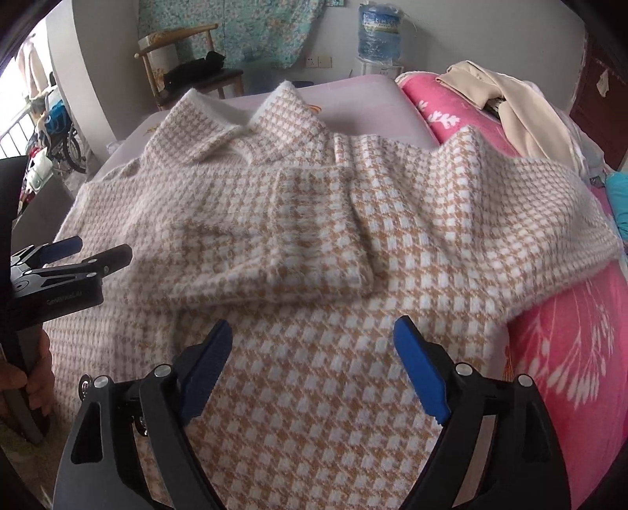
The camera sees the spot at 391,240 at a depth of 162 millimetres.
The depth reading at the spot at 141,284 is 159 millimetres.
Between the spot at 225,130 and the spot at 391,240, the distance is 249 millimetres.
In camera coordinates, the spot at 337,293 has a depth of 154 millimetres.
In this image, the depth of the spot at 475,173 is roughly 150 millimetres.
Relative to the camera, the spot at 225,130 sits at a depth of 265 millimetres.
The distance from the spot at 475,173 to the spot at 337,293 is 145 millimetres.
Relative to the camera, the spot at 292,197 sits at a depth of 190 millimetres.
